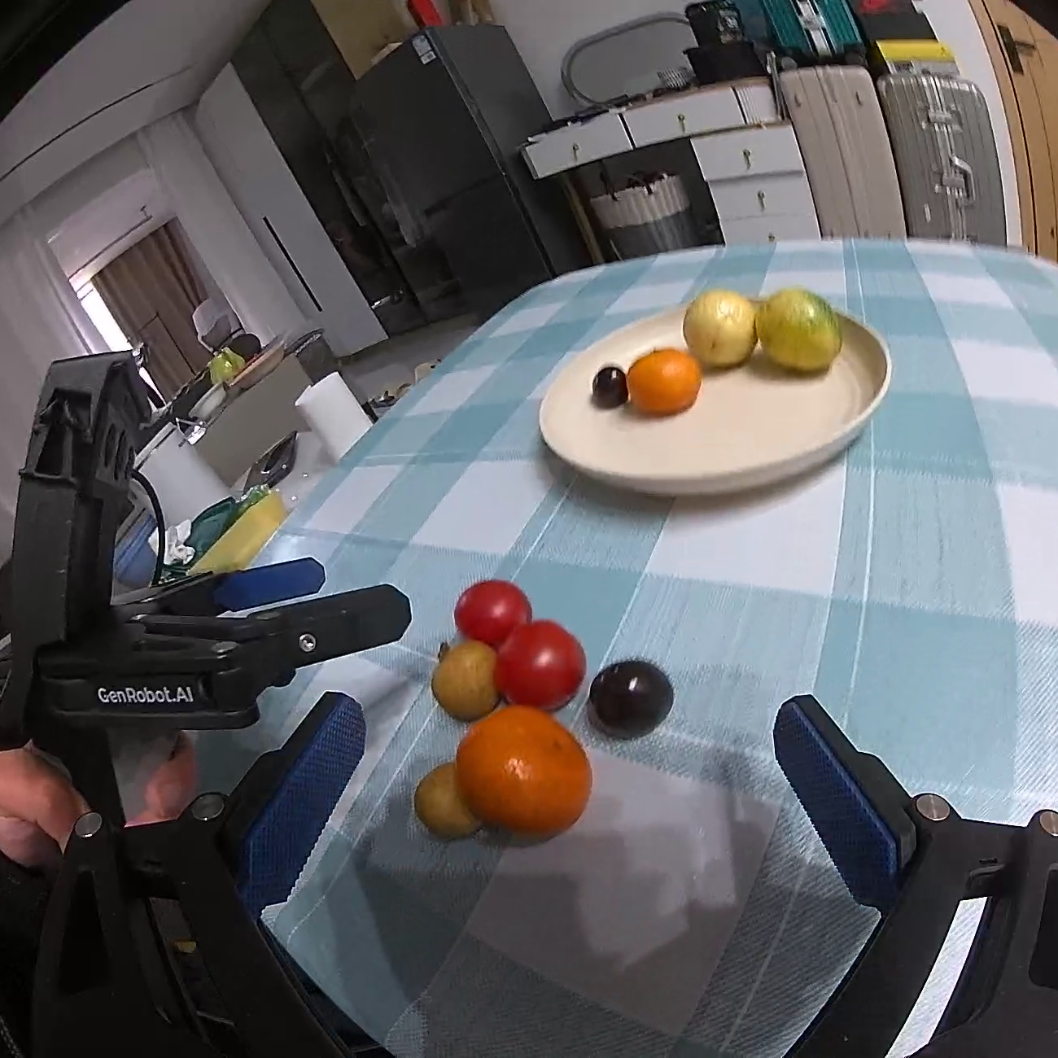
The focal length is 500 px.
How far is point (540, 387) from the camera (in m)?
0.42
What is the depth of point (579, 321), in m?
0.51
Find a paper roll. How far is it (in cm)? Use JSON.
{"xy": [326, 405], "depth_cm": 65.4}
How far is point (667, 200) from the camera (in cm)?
171.7
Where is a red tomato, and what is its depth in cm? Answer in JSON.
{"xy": [539, 662], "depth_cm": 18.7}
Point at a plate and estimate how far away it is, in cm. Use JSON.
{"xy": [760, 424], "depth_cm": 27.0}
